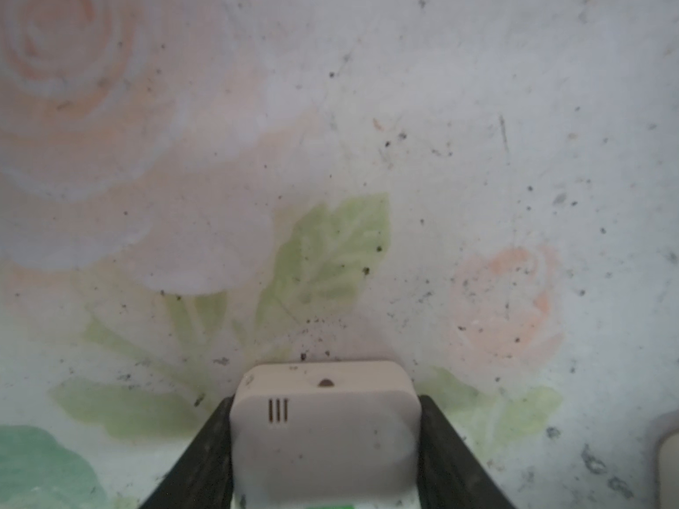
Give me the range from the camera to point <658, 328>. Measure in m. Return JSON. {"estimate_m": 0.11}
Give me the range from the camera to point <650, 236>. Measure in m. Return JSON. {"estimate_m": 0.10}
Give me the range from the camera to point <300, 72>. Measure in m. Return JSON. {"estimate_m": 0.08}
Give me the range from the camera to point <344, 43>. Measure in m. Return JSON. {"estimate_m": 0.08}
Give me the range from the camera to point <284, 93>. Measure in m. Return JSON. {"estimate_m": 0.08}
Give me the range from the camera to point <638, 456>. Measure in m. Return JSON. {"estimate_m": 0.12}
